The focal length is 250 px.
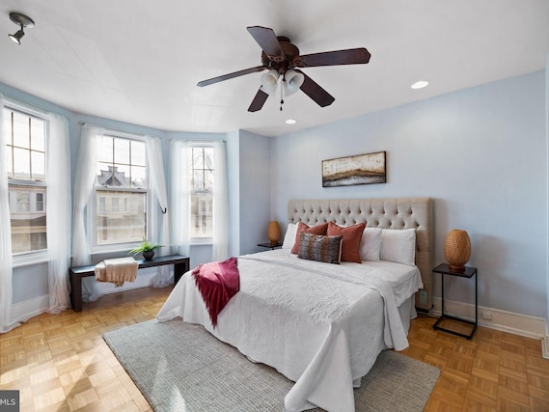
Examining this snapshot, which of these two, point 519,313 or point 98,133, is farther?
point 98,133

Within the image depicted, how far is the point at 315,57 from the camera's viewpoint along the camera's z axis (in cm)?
168

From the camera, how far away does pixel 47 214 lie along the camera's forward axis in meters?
2.96

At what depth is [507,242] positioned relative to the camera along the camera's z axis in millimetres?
2648

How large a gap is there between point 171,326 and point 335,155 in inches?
122

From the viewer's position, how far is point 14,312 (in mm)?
2659

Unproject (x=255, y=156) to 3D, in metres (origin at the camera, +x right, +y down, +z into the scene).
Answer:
(-0.36, -0.87, 4.45)

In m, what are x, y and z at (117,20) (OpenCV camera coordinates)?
(-1.05, -1.23, 1.62)

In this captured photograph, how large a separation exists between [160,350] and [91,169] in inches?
104

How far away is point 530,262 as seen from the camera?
2550 millimetres

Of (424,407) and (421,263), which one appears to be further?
(421,263)

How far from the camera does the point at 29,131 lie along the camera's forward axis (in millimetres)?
2864

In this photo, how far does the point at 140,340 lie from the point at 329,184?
3056mm

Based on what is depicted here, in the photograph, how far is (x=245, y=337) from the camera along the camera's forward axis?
2.04 metres

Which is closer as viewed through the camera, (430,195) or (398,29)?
(398,29)

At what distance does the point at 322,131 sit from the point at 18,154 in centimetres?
396

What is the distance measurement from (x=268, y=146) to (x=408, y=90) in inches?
96.9

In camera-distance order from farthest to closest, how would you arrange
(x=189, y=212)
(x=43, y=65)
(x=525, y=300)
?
1. (x=189, y=212)
2. (x=525, y=300)
3. (x=43, y=65)

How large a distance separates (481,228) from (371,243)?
43.1 inches

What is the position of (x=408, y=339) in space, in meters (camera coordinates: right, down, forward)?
(1.29, 1.29, 2.51)

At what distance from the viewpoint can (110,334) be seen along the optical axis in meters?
2.42

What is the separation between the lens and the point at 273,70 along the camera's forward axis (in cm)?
183

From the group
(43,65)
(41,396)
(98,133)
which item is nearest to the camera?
(41,396)
